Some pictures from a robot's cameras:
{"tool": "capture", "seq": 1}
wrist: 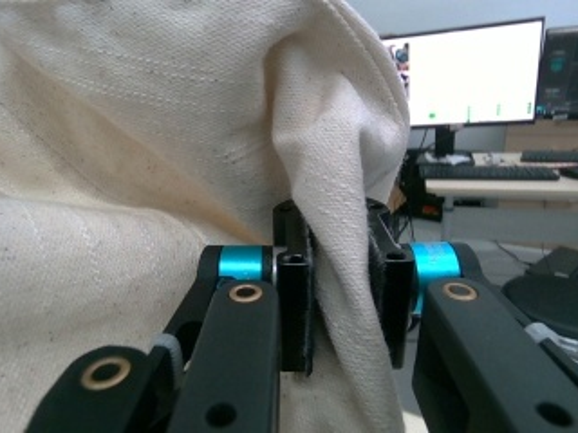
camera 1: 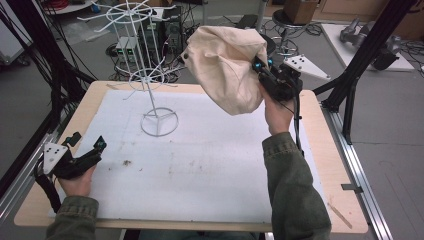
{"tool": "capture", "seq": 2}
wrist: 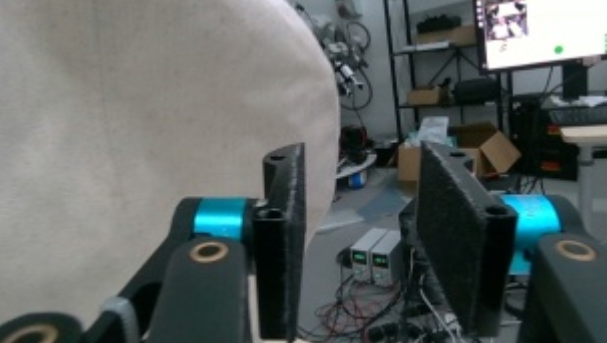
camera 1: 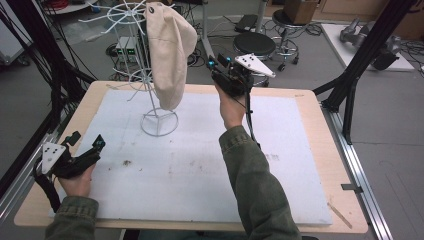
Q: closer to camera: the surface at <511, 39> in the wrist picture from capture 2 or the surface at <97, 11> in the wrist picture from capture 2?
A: The surface at <97, 11> in the wrist picture from capture 2.
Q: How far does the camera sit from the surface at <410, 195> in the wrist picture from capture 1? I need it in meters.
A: Around 2.78 m.
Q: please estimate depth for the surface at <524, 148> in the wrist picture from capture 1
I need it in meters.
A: Around 2.16 m.
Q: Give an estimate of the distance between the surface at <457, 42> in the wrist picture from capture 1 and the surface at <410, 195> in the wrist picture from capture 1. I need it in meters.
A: Around 1.44 m.
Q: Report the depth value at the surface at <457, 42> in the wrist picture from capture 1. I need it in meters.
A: Around 1.45 m.
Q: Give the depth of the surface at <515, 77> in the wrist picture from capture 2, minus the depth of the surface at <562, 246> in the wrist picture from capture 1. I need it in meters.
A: 0.66 m.
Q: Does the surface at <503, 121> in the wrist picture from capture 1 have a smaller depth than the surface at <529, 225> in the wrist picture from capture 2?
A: No.
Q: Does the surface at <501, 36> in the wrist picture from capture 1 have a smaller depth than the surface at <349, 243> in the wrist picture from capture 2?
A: Yes.
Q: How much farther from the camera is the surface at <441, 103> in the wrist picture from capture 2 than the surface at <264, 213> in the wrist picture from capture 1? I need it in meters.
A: 2.76 m.
